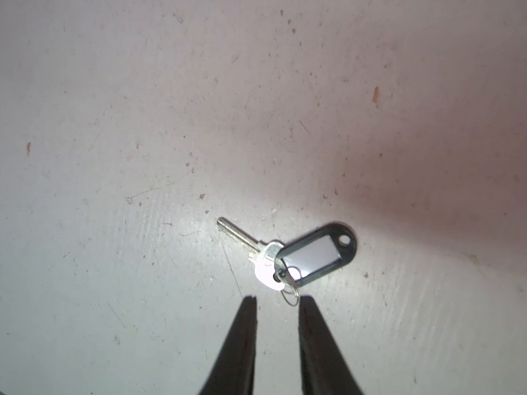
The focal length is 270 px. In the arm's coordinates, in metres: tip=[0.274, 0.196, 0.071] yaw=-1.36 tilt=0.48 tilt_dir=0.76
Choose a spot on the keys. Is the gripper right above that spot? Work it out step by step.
Keys: at (279, 255)
Going straight down, the gripper lands at: (305, 247)
Offset right in the picture ~ -0.016 m
Offset up in the picture ~ -0.007 m
Picture right, in the arm's axes = (cos(yaw), sin(yaw)) = (cos(-1.36), sin(-1.36)) = (0.209, -0.978)
Picture up, in the arm's axes = (-sin(yaw), cos(yaw)) = (0.978, 0.209)
Move = offset right * picture right + offset up * picture up = -0.016 * (0.209, -0.978) + (-0.007) * (0.978, 0.209) = (-0.010, 0.014) m
Goal = tip + move = (0.274, 0.196) + (-0.010, 0.014) = (0.264, 0.210) m
Length of the move = sqrt((-0.010)**2 + 0.014**2) = 0.017 m
Lined up (within 0.02 m)? 0.017 < 0.02, so yes
